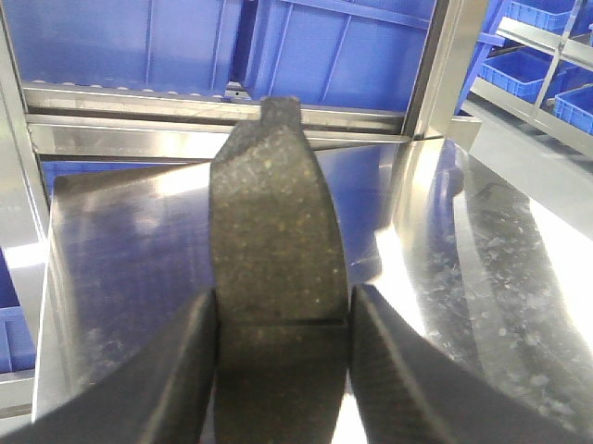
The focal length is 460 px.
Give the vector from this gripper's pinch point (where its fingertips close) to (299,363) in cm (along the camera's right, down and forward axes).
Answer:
(0.3, 0.9, -1.1)

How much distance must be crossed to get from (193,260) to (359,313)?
371 mm

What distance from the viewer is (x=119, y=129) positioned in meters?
0.582

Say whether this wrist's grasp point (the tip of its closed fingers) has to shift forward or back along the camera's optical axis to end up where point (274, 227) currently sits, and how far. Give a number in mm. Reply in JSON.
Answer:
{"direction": "back", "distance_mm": 23}

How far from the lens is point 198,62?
696 millimetres

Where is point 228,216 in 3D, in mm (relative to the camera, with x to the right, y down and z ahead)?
(-13, 3, 105)

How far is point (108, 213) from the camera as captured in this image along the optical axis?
51.6cm

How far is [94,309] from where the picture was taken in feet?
1.309

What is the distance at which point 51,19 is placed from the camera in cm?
59.2

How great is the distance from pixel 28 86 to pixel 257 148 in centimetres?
57.2

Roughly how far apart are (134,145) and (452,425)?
59.0 cm

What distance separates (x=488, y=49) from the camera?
2.695 feet

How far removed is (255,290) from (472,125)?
825 millimetres

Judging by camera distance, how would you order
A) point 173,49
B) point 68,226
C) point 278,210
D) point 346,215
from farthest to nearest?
point 173,49 → point 346,215 → point 68,226 → point 278,210

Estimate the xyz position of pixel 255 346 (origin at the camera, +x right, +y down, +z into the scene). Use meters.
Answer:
(-0.007, 0.033, 0.106)

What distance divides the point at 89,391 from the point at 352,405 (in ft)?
0.998

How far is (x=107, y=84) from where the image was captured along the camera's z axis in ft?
2.181

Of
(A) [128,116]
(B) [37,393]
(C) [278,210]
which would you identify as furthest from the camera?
(A) [128,116]

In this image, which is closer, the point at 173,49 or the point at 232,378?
the point at 232,378

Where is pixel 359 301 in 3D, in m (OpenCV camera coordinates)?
(0.017, 0.023, 0.106)

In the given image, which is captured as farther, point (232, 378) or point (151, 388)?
point (232, 378)

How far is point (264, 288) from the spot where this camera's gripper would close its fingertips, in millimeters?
48

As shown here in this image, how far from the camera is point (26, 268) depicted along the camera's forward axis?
61.6cm

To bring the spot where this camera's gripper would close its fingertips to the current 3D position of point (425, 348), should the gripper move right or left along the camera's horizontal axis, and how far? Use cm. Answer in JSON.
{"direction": "right", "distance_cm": 2.4}

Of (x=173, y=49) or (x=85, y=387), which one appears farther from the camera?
(x=173, y=49)

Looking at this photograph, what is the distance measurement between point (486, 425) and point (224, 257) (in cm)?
6.0

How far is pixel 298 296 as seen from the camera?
0.105m
